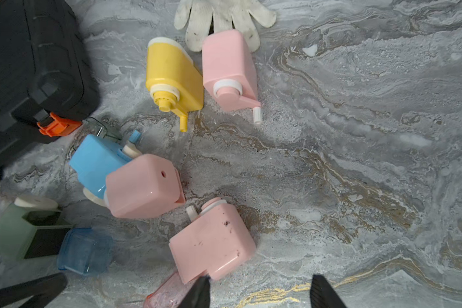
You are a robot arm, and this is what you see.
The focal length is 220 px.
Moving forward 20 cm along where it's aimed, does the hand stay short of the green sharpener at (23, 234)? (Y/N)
N
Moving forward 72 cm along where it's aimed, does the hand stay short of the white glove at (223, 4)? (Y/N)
N
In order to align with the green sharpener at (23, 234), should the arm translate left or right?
left
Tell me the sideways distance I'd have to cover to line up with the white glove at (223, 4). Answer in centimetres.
6.5 cm to the left
